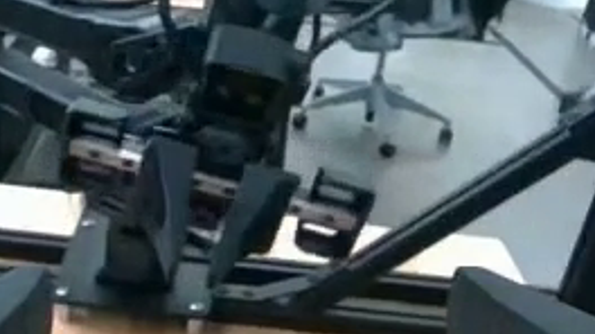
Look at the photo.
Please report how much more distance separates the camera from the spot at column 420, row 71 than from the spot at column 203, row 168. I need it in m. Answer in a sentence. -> Compared with the spot at column 203, row 168, the spot at column 420, row 71 is farther from the lens by 3.764 m.
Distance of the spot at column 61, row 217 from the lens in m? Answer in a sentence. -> The depth at the spot at column 61, row 217 is 0.683 m.
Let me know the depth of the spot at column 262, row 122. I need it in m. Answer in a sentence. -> Relative to the camera, the spot at column 262, row 122 sits at a depth of 0.423 m.
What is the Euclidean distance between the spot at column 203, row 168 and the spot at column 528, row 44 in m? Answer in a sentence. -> The distance of the spot at column 203, row 168 from the spot at column 528, row 44 is about 4.712 m.
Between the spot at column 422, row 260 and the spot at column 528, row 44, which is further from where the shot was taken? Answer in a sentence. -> Between the spot at column 528, row 44 and the spot at column 422, row 260, the object deeper in the scene is the spot at column 528, row 44.
